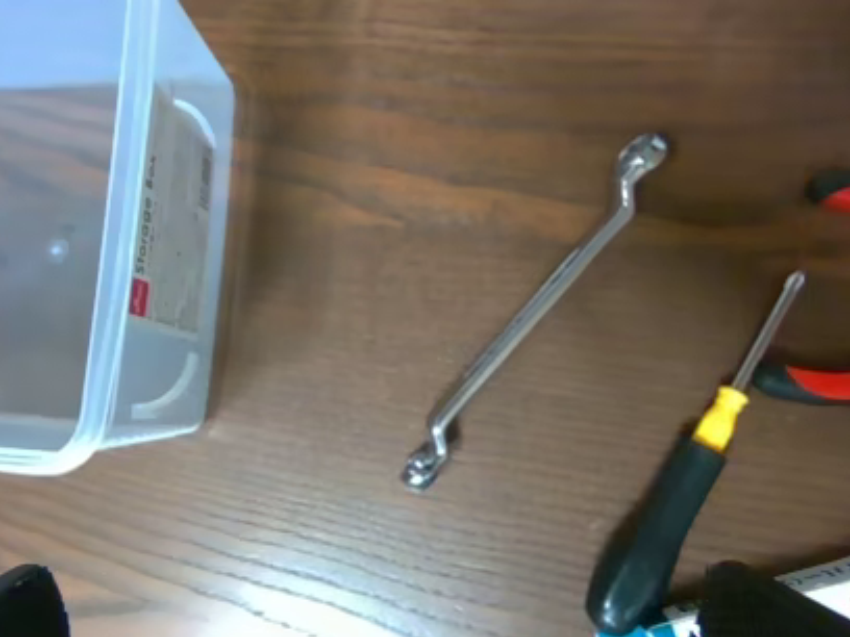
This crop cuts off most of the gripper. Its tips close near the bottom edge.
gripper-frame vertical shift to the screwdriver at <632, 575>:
down: 3.7 in
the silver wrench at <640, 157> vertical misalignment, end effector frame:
up: 1.5 in
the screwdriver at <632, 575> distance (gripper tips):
7.0 in
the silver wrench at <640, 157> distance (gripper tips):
9.1 in
